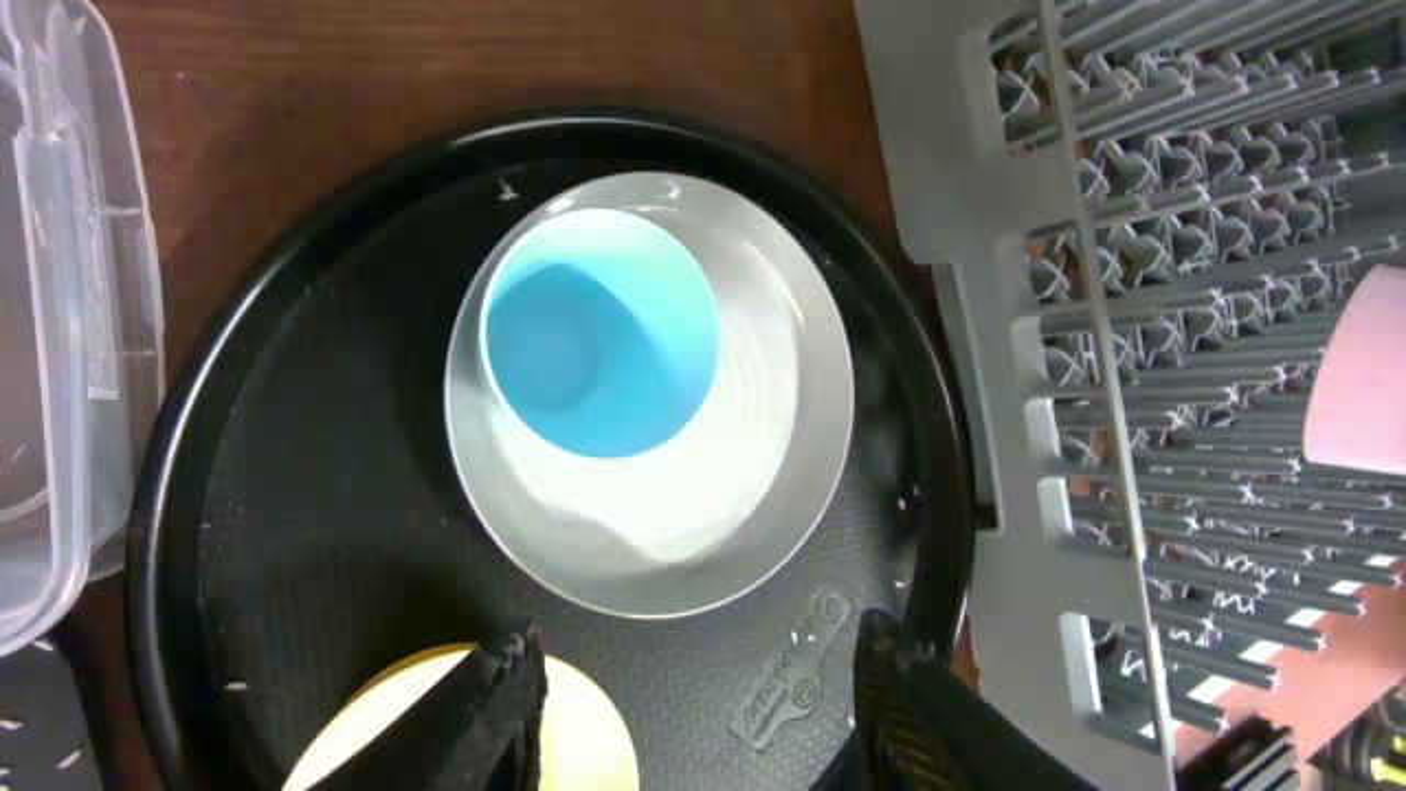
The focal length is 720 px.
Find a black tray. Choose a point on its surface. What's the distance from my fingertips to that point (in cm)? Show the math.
Where the fingertips would meet: pixel (697, 649), depth ≈ 9.5 cm
Black tray: pixel (315, 561), depth ≈ 25.9 cm
Ahead = object depth − fingertip depth = 25.9 − 9.5 = 16.4 cm
Right of the fingertips ≈ -14.1 cm
Down from the fingertips ≈ 2.6 cm
Total distance = √(ahead² + right² + down²) = √(16.4² + (-14.1)² + 2.6²) = 21.8 cm
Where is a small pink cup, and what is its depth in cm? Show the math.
Location: (1354, 425)
Edge pixels: (1354, 293), (1354, 466)
Apparent span = 466 − 293 = 173 px
Real span ≈ 6.9 cm
Distance from the camera = focal length × real span / apparent span = 720 × 6.9 / 173 = 28.7 cm
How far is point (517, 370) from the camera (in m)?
0.28
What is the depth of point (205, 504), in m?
0.24
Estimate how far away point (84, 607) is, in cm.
22.9
